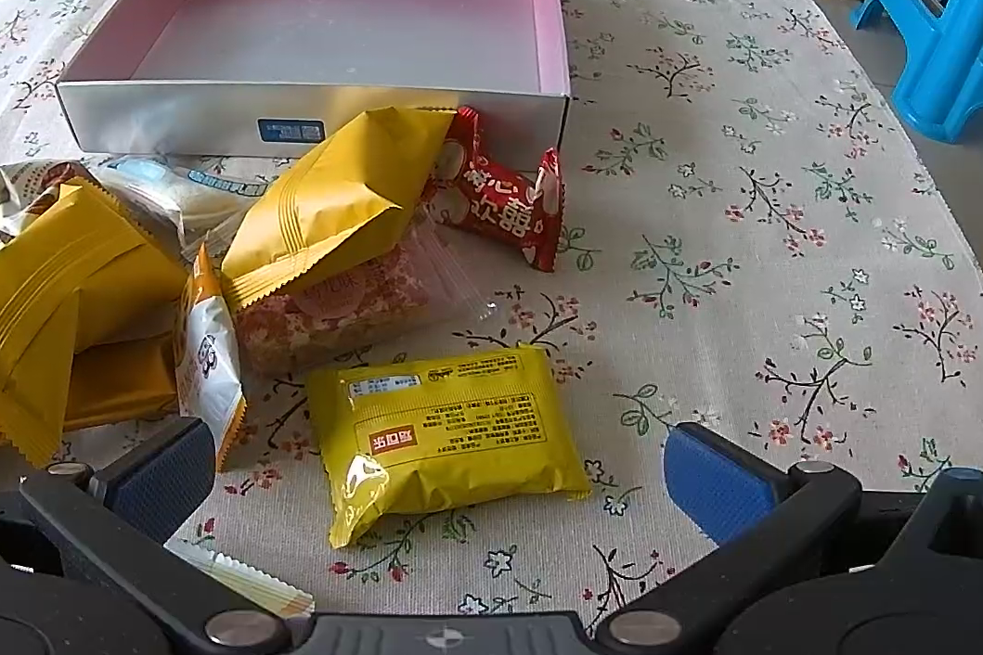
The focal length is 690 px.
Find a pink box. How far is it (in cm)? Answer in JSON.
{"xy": [256, 34], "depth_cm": 40.2}
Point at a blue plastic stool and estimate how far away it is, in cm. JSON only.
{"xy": [967, 34], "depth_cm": 75.4}
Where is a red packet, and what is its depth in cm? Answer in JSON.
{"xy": [472, 194], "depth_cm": 28.3}
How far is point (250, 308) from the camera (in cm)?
22.9
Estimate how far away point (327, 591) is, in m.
0.20
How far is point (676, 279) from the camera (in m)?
0.29
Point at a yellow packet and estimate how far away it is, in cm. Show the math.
Location: (416, 437)
Edges: (323, 460), (560, 410)
Size in pixels = sqrt((560 - 323)**2 + (460 - 410)**2) = 242 px
Physical size ~ 8.1 cm
Distance = focal length * physical size / size in pixels = 690 * 8.1 / 242 = 23.1 cm
